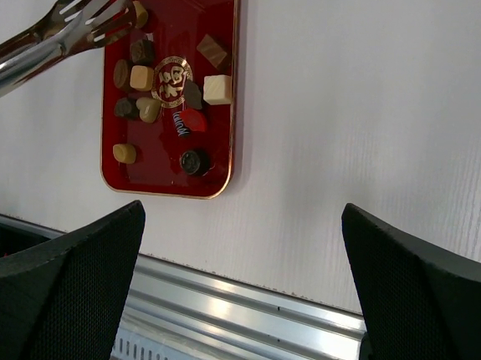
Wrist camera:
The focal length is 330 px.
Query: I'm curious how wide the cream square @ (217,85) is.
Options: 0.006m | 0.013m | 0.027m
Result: 0.027m
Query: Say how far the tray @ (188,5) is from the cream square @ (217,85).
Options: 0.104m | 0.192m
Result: 0.104m
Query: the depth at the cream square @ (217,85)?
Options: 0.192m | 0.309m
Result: 0.309m
